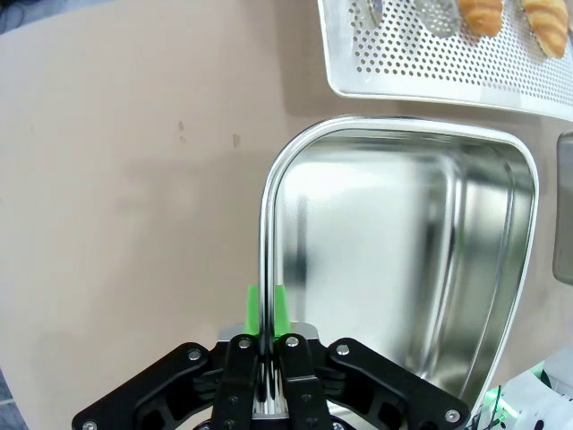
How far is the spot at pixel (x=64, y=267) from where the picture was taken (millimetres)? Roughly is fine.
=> ~301 millimetres.
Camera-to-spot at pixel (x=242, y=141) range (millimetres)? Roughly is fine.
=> ~324 millimetres.
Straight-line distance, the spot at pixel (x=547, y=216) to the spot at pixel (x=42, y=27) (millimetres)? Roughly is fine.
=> ~773 millimetres.
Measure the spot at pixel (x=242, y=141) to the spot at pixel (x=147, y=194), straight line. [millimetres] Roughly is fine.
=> ~112 millimetres.
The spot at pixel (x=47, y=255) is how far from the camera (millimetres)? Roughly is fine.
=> ~297 millimetres.
